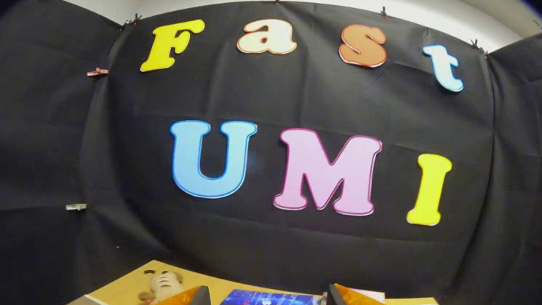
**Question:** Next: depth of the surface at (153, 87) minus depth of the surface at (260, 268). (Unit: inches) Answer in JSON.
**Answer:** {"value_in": 7.2}

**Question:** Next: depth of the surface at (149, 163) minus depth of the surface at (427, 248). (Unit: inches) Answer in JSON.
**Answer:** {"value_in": 8.9}

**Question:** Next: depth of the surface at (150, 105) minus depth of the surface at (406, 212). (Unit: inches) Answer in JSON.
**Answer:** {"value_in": 8.8}

